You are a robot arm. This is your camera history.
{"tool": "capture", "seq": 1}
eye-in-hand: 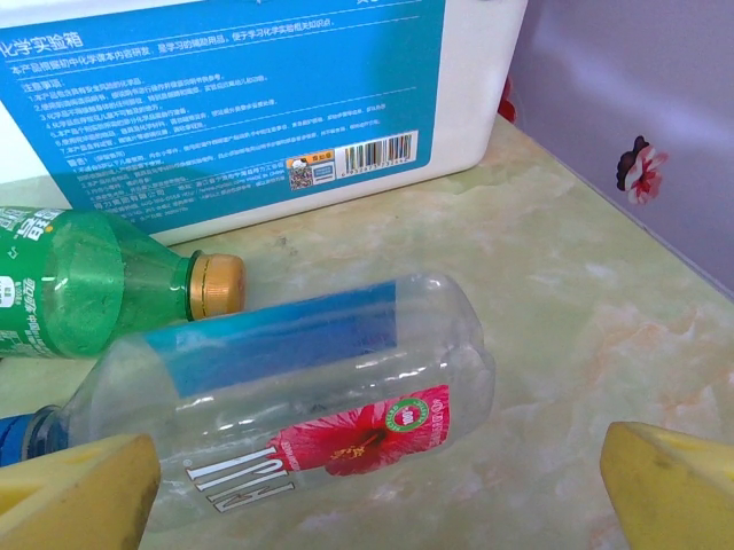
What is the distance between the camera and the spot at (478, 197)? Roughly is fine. The depth is 11 inches.
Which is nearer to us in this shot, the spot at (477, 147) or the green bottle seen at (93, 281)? The green bottle seen at (93, 281) is closer.
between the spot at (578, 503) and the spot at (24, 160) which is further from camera The spot at (24, 160) lies farther out.
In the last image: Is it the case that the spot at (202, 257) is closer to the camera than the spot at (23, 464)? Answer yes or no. no
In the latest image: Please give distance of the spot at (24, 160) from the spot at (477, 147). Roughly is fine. My estimate is 9 inches.
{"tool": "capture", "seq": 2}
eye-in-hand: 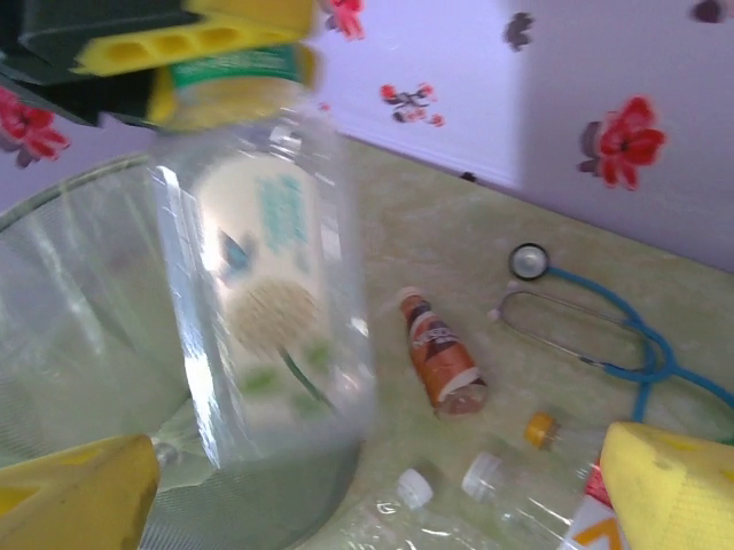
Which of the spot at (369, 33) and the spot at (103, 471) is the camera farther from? It would be the spot at (369, 33).
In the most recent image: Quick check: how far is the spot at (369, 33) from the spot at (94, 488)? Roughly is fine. ~27 inches
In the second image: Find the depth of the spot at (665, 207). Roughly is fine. Approximately 21 inches.
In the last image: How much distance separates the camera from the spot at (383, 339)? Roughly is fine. Somewhere near 21 inches.
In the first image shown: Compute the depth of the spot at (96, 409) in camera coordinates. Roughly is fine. I'd estimate 5 inches.
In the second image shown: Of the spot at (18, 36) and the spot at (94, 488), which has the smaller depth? Closer: the spot at (94, 488)
